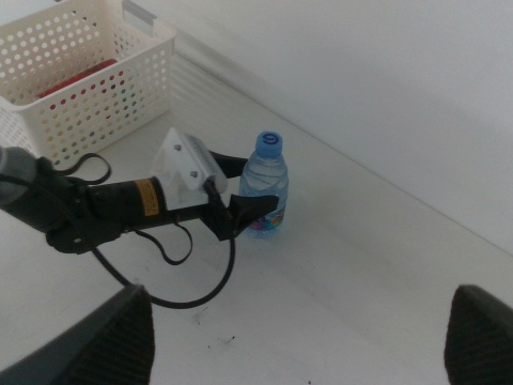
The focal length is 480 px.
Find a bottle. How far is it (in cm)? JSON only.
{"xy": [265, 187], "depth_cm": 58.7}
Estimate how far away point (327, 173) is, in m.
0.791
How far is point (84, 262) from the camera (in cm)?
62.6
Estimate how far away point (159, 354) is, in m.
0.562
